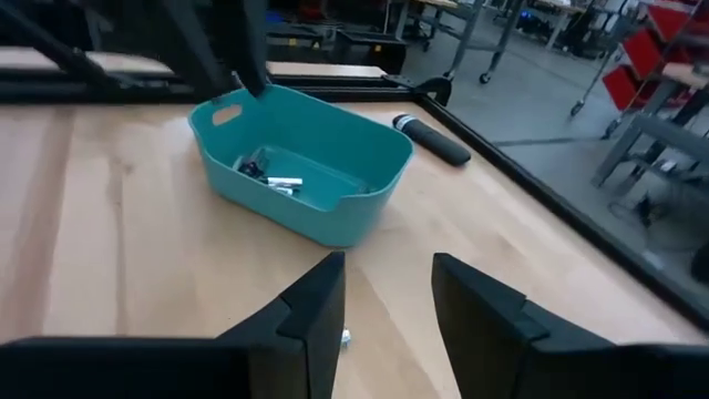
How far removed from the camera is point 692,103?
2.28 metres

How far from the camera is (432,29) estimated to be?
14.250 feet

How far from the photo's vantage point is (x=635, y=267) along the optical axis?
410mm

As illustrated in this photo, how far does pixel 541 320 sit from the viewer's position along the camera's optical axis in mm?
64

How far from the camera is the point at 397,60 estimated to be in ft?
8.38

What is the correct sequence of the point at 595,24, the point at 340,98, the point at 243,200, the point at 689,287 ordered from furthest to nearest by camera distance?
the point at 595,24, the point at 689,287, the point at 340,98, the point at 243,200

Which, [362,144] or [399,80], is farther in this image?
[399,80]

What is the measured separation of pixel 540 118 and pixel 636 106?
0.81 meters

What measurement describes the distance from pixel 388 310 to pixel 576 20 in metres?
6.03

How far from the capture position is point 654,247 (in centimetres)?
209.4

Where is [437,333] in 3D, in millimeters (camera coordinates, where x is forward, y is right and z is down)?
(296, 66, 109)

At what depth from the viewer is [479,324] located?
74mm

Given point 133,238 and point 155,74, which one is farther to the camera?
point 155,74

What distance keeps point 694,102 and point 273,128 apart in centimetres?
295.9

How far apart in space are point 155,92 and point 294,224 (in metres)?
0.31

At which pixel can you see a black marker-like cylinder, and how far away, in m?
(431, 140), 0.547 m

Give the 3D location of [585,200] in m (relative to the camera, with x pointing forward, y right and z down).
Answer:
(2.382, 1.531, -0.012)

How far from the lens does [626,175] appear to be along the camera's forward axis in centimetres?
278.1
